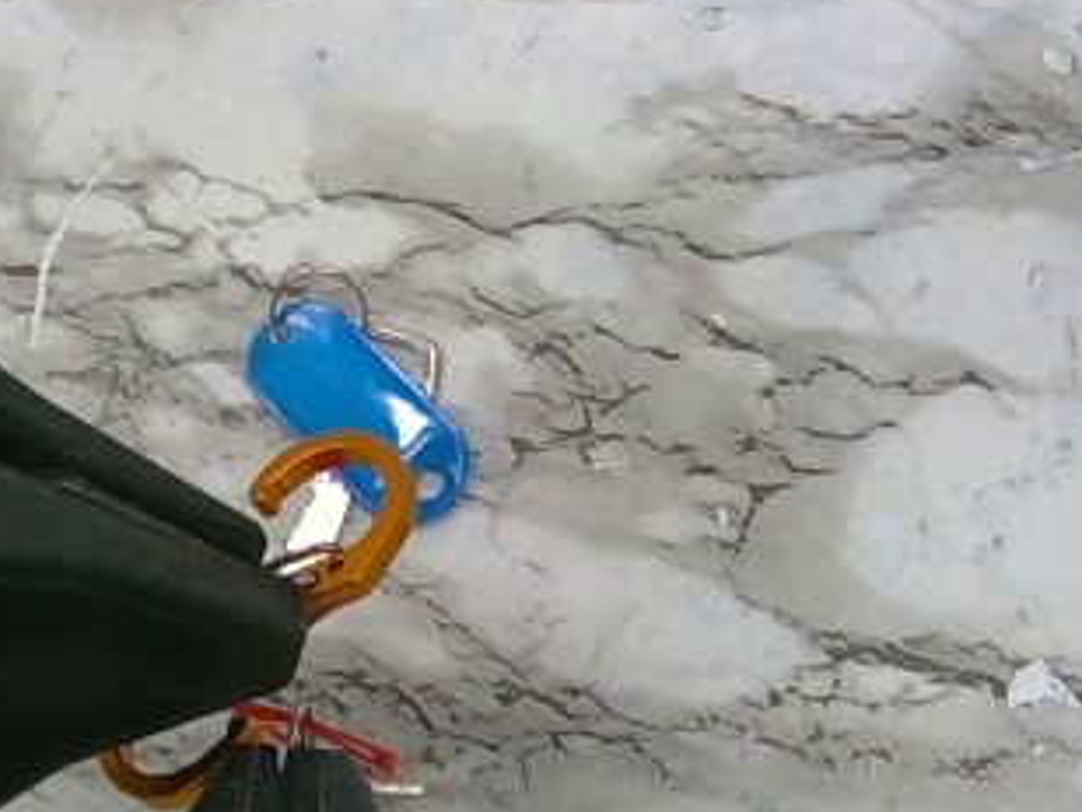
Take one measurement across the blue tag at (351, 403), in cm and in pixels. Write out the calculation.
Real size ≈ 4.8 cm
Opposite edges: (271, 323), (454, 506)
Apparent size = sqrt((454 - 271)^2 + (506 - 323)^2) = 259 px
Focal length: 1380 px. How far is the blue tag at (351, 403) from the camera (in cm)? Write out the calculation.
Distance from the camera = focal length * real size / apparent size = 1380 * 4.8 / 259 = 25.6 cm
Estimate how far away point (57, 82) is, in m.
0.28
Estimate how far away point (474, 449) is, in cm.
24.6
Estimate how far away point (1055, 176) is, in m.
0.23
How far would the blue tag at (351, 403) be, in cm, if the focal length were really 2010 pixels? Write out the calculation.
Distance from the camera = focal length * real size / apparent size = 2010 * 4.8 / 259 = 37.3 cm
